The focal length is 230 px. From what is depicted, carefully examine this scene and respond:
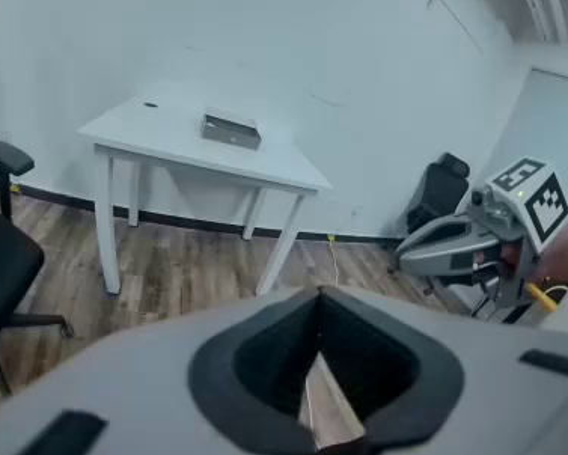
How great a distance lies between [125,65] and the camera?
828 millimetres

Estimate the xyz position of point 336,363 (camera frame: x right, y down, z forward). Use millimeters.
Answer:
(23, 66, 103)

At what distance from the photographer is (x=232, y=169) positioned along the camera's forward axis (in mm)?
721

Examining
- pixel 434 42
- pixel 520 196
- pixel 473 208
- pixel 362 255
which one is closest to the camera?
pixel 520 196

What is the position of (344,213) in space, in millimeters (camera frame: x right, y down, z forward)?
(501, -111, 1857)

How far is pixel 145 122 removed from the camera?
0.726m

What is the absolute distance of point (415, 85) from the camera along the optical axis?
4.196 feet

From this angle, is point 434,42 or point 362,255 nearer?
point 434,42

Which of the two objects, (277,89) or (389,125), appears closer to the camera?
(277,89)

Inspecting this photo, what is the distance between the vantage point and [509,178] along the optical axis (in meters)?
0.172

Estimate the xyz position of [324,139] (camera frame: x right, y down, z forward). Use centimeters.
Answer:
(25.9, -57.0, 137.9)

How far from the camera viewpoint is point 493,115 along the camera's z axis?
167.4 cm

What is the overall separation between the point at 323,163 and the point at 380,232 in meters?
1.115

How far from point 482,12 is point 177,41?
2.456 meters

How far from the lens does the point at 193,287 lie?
122.0 cm

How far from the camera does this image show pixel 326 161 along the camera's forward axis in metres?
1.494

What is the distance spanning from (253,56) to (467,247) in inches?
48.70

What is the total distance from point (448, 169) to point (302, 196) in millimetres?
1810

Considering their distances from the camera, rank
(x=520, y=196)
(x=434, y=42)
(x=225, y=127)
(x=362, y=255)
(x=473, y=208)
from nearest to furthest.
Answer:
(x=520, y=196) < (x=473, y=208) < (x=225, y=127) < (x=434, y=42) < (x=362, y=255)

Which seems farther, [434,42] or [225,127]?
[434,42]

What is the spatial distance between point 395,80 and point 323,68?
57.8 cm

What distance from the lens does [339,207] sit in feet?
5.903

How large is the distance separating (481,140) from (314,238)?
7.210 feet
